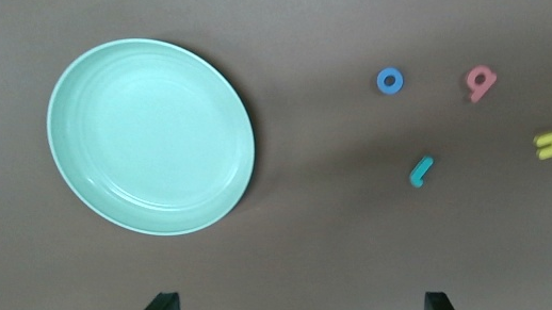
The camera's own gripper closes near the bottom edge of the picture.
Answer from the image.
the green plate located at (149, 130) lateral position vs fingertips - Left by 0.17 m.
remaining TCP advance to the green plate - 0.25 m.
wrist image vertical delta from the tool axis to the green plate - Up by 0.06 m.
